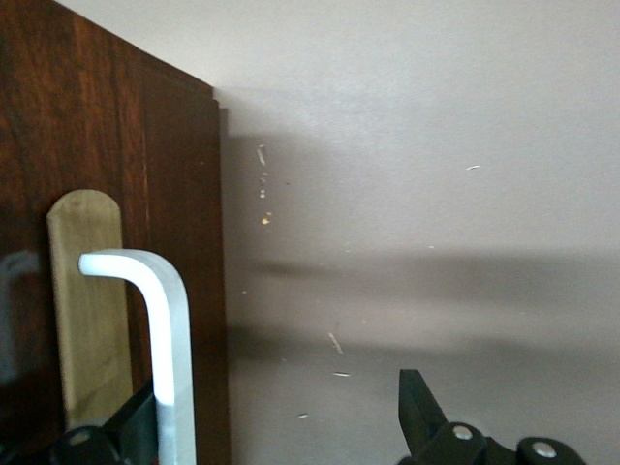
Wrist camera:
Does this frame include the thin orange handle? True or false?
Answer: false
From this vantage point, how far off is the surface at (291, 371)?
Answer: 27.8 centimetres
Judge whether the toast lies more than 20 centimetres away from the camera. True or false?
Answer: not in the image
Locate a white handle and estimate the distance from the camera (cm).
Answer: (167, 339), 12.3 centimetres
